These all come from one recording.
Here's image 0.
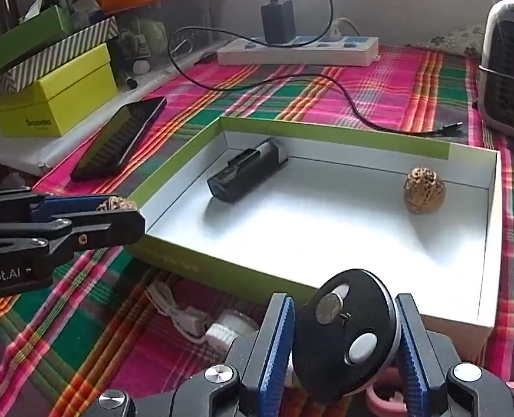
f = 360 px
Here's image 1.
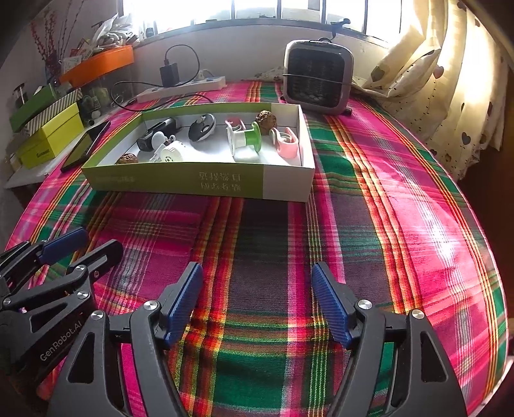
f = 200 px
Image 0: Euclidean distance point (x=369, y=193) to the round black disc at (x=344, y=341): 17.4 cm
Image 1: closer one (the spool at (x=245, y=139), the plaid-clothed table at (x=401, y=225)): the plaid-clothed table
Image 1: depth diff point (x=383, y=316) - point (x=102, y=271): -3.7 cm
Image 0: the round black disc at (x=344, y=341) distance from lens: 10.0 cm
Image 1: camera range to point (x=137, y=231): 14.5 cm
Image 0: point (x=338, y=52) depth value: 47.0 cm
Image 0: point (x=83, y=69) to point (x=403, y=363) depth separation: 42.3 cm
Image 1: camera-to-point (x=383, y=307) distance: 10.1 cm
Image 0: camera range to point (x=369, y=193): 25.6 cm
